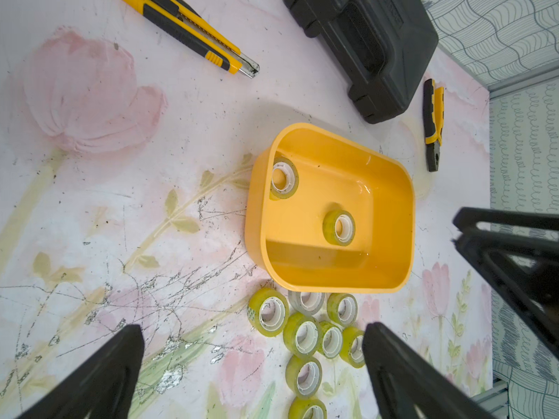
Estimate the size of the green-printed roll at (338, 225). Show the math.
Real size: about 4.5 cm
Edges: (338, 210), (338, 245)
Size in the image = 245 - 210 = 35 px
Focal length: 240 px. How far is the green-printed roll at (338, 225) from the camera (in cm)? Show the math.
Depth = focal length * real size / size in the image = 240 * 4.5 / 35 = 30.9 cm
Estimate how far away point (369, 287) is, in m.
0.282
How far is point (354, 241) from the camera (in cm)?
35.6
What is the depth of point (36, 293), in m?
0.192
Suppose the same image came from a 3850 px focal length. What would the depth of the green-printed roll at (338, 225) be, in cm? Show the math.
Depth = focal length * real size / size in the image = 3850 * 4.5 / 35 = 495.0 cm
